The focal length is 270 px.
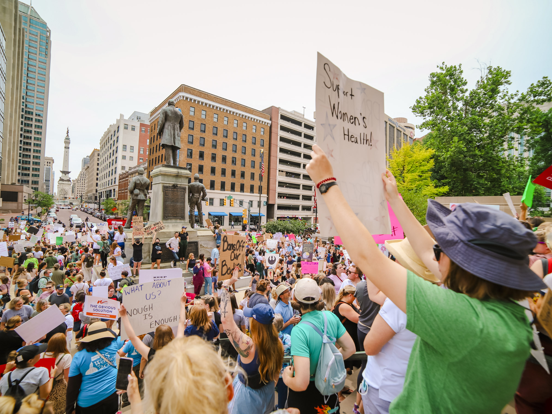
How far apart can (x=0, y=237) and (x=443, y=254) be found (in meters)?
17.3

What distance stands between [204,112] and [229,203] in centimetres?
1513

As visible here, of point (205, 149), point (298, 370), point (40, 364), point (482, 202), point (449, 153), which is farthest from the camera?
point (205, 149)

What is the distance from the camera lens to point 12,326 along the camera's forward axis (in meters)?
4.20

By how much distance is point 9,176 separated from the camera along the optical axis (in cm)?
5731

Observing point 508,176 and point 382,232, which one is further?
point 508,176

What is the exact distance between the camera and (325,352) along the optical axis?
7.96 ft

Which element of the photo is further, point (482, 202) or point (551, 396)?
point (482, 202)

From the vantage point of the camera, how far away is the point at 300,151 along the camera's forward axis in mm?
57112

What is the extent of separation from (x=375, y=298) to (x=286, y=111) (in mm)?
56074

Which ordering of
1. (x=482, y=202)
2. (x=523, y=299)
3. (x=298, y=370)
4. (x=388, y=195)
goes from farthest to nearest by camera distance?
(x=482, y=202) → (x=298, y=370) → (x=388, y=195) → (x=523, y=299)

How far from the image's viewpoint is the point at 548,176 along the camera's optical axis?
4.13 metres

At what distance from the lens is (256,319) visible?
2651 mm

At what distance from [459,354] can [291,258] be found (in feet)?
46.3

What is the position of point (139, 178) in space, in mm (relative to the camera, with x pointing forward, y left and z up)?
(13278, 6738, 1400)

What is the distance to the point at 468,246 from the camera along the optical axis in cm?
100

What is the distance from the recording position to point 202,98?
42.6 m

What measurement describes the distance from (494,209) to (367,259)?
1.78 feet

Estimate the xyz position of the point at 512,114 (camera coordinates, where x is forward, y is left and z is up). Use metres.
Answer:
(18.59, -16.52, 6.49)

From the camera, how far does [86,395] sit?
3.16 m

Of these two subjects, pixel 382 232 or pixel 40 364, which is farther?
pixel 40 364

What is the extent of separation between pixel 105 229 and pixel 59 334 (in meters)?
22.0

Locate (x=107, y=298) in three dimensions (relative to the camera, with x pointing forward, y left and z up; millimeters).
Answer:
(4578, 2861, -1558)
